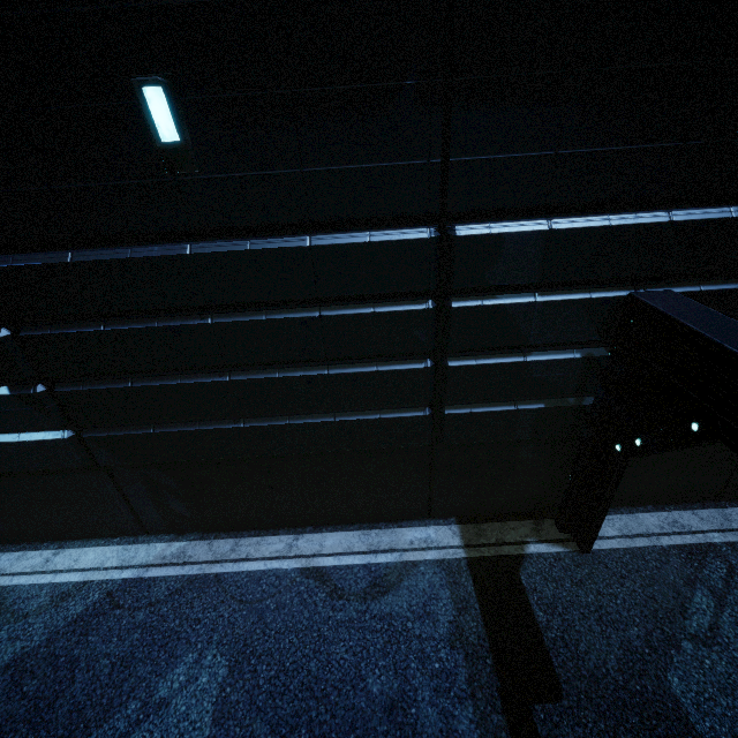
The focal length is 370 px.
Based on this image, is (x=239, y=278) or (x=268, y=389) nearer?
(x=239, y=278)

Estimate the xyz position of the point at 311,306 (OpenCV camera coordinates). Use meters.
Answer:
(-0.80, -0.88, 5.16)

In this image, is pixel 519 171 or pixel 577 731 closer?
pixel 519 171

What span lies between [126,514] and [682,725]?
9.64m

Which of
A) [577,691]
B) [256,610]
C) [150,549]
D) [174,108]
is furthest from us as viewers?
[150,549]

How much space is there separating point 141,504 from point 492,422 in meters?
6.94

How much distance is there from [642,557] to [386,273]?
712 cm

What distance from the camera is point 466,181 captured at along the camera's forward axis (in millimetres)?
4465

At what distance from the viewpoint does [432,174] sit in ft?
14.5

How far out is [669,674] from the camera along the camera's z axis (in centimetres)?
542

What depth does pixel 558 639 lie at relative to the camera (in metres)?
5.87

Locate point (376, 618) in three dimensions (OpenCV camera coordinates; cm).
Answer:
(13, 425, 628)

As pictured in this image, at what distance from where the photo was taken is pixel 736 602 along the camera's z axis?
6.16 meters

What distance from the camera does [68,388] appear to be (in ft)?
18.5

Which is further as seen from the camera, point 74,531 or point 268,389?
point 74,531

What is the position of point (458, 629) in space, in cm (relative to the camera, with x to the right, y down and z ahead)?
(147, 428, 607)

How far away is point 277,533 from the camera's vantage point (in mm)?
7777

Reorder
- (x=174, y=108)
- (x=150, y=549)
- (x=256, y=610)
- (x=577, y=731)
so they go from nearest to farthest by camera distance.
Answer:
(x=174, y=108) → (x=577, y=731) → (x=256, y=610) → (x=150, y=549)

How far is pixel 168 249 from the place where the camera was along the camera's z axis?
4629 millimetres

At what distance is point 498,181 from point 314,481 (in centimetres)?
580

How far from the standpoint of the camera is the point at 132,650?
20.0 ft

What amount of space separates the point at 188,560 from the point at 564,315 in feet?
26.7

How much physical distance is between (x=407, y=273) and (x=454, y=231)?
30.4 inches
